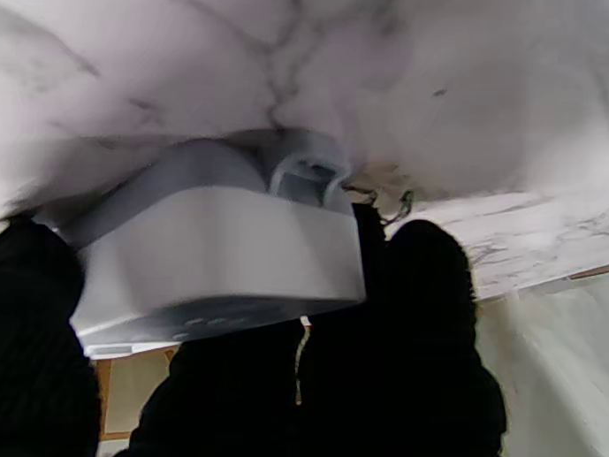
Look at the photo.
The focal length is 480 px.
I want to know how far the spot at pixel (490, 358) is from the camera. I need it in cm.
The depth is 83 centimeters.
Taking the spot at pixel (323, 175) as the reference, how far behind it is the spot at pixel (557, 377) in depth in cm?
Something like 74 centimeters.
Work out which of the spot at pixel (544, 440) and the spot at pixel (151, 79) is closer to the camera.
The spot at pixel (151, 79), I think.
